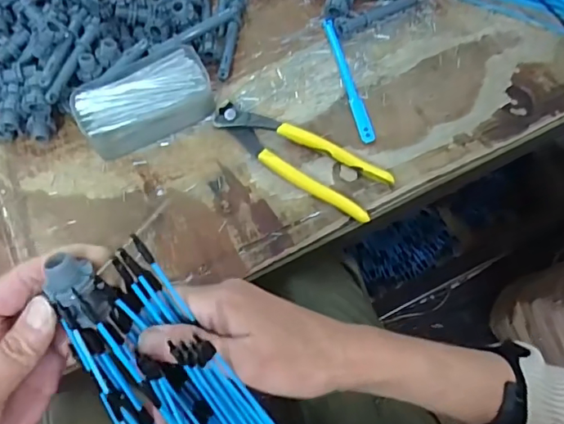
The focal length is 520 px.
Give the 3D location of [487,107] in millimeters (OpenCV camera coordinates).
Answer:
(188, -95, 471)

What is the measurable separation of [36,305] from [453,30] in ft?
1.50

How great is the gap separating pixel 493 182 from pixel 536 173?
105 millimetres

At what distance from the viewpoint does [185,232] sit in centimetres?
42.9

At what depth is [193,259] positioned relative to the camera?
416mm

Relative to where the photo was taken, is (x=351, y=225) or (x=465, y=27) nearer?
(x=351, y=225)

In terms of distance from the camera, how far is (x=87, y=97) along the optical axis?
1.487 ft

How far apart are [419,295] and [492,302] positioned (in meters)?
0.18

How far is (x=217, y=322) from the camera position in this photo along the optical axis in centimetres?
28.0

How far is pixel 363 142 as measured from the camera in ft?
1.51

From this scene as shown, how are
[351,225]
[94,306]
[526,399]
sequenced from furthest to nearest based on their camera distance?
[351,225]
[526,399]
[94,306]

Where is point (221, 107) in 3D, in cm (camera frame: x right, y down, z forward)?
(-5.5, -9.5, 47.1)

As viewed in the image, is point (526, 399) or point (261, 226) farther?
point (261, 226)

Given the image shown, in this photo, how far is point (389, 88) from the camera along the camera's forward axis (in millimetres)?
488

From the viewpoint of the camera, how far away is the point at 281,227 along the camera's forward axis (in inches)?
16.76

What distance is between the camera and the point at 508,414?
318 mm

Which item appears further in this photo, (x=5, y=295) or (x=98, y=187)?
(x=98, y=187)

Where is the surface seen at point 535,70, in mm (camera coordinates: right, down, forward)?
(241, -134, 489)

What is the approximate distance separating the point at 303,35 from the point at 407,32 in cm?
10.4

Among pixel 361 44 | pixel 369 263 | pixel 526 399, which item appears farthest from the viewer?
pixel 369 263

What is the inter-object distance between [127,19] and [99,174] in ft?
0.53

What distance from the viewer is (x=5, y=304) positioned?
25.3 cm

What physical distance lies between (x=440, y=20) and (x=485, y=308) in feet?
2.88
